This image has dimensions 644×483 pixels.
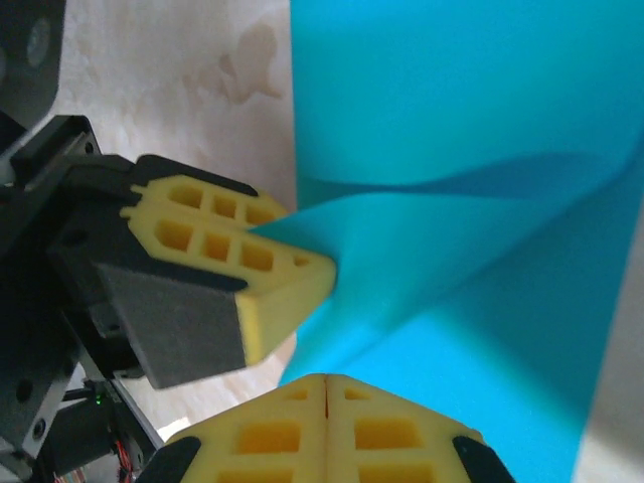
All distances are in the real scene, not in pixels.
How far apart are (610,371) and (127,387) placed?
416 millimetres

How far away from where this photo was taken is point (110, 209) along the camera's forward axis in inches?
4.29

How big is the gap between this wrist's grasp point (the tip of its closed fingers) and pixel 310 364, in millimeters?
57

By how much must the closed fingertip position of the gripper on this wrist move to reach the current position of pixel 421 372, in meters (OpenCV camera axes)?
(0.029, 0.002, 0.024)

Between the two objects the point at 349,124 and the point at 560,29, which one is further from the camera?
the point at 349,124

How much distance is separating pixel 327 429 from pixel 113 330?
0.080 meters

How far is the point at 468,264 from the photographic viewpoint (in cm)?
9.9

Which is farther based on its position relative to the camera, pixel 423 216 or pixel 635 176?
pixel 423 216

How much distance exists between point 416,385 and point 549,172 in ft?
0.234

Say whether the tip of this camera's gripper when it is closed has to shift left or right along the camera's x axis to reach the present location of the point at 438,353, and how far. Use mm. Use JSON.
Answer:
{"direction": "right", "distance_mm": 32}

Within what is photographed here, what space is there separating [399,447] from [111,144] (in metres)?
0.297

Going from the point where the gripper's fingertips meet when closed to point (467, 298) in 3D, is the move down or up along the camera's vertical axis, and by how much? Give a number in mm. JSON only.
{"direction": "up", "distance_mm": 22}

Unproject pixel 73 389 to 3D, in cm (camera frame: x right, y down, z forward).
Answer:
(-26.2, 15.2, 41.3)

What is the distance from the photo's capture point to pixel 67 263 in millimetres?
97

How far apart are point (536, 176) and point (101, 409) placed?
464 millimetres

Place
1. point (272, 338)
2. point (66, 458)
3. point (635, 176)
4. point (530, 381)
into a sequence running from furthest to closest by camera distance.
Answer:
1. point (66, 458)
2. point (272, 338)
3. point (530, 381)
4. point (635, 176)

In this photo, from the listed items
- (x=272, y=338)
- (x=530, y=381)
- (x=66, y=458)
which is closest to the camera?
(x=530, y=381)

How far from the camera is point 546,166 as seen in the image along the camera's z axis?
0.083m

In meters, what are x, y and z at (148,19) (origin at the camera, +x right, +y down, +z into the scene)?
(-0.093, -0.121, 0.209)

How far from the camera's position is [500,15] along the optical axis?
8.4cm

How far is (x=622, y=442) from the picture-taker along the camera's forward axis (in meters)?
0.082

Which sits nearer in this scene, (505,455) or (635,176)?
(635,176)

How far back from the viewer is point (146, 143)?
0.241 m

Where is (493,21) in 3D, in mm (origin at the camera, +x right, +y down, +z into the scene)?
(37, -49, 85)

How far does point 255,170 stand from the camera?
0.529 feet

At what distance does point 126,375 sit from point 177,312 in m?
0.048

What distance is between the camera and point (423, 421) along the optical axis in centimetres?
6.9
